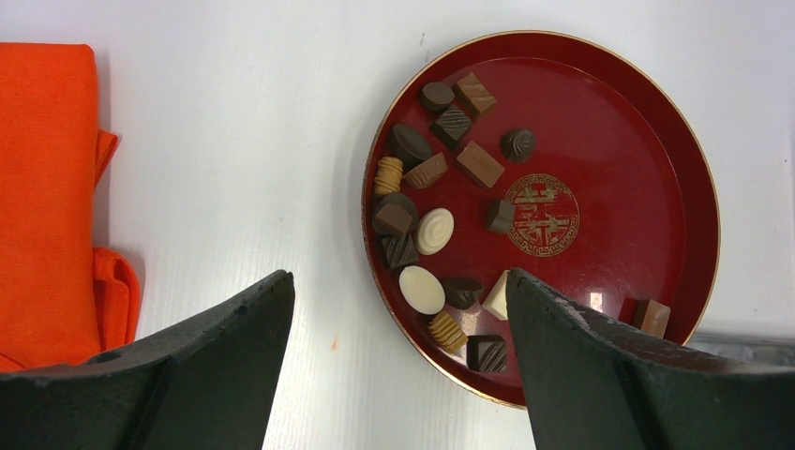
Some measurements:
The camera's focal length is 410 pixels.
Q: Which side of the frame should the arm head for if it wants to touch the orange cloth near <70, 292>: right or left? Answer in JSON.
A: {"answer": "left"}
Q: When the red plate near <611, 236> is dragged toward the photo's centre, which side of it leads, left or right? Answer in JSON.
A: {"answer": "left"}
Q: If the camera pans left, will the orange cloth near <70, 292> drift toward the middle of the frame? Answer in JSON.
A: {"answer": "yes"}
Q: Does dragging the gold emblem rightward take it away from the middle of the image? Answer in JSON.
A: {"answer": "yes"}
